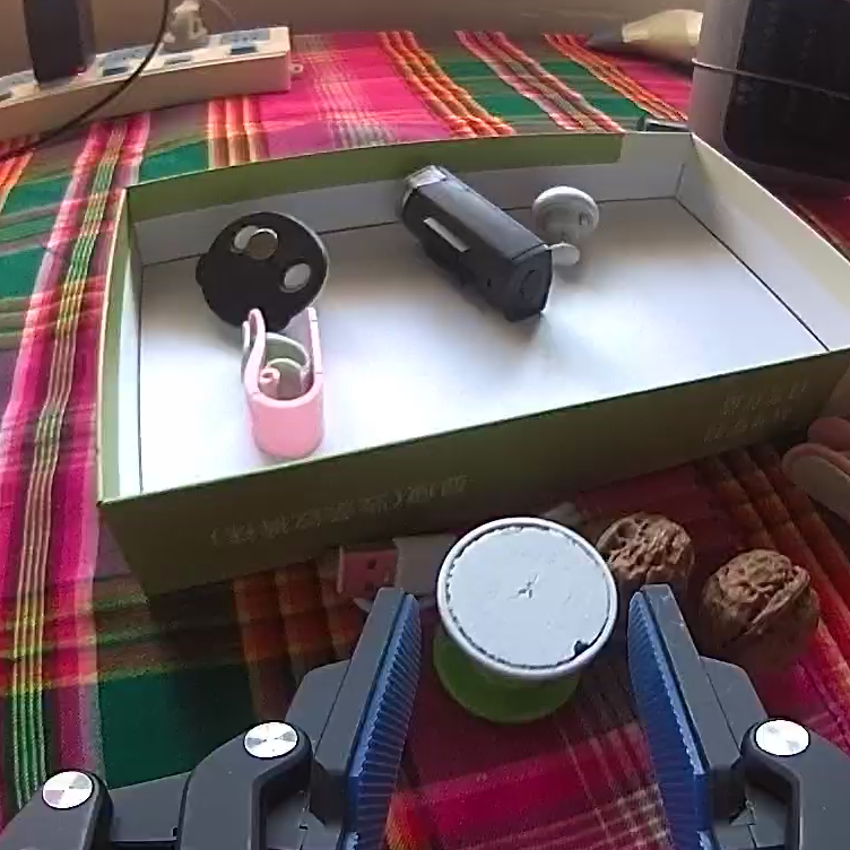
From the camera's view, which side of the white lid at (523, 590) faces away from the power strip, right or left, so a sideways reach there won't hit the power strip?
Answer:
right
To help a person at the camera spot the power strip, should I tell them it's left or right of the white lid?
Answer:
left
Of the statements the white lid is nearer or the power strip is nearer, regarding closeness to the lens, which one is an error?
Answer:
the power strip is nearer
Starting at the middle of the photo, does the path to the green box at (705, 326) head away from or towards the right border?
Answer:
towards
Would it be a mistake to say the power strip is farther from the camera than the white lid?
Answer:
no
For the quickest grab of the green box at (705, 326), should the gripper parked at the right or left edge of the picture be used?
Answer:
right
